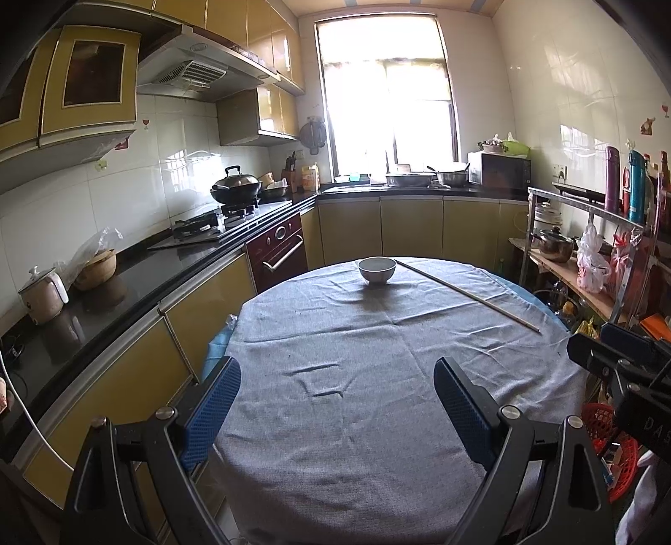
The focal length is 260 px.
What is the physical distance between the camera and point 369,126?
6.641ft

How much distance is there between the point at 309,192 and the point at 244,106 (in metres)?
0.860

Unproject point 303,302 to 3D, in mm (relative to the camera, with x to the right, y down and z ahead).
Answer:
(-89, 83, 711)

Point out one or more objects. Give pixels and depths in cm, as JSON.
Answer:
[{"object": "white bowl", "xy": [377, 271], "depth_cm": 72.7}, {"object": "long thin wooden stick", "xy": [467, 294], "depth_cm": 65.5}, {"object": "black counter", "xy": [138, 285], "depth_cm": 52.8}, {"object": "grey cloth", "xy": [357, 378], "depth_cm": 43.6}]

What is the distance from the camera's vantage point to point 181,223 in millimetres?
947

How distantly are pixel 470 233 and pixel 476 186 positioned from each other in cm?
41.1

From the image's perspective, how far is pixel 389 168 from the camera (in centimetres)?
203.1

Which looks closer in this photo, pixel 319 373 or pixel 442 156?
pixel 319 373

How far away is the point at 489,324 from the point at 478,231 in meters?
1.292

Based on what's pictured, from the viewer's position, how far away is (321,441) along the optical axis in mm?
319

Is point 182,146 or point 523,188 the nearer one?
point 182,146

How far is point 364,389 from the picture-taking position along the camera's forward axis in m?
0.409

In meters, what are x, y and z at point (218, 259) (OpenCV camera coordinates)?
(-0.358, -0.044, 0.736)

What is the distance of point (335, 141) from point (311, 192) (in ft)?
2.008

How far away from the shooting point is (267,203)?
5.848 ft

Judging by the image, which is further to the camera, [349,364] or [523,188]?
[523,188]

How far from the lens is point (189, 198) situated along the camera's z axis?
1262mm

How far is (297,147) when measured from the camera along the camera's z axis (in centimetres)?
210.5
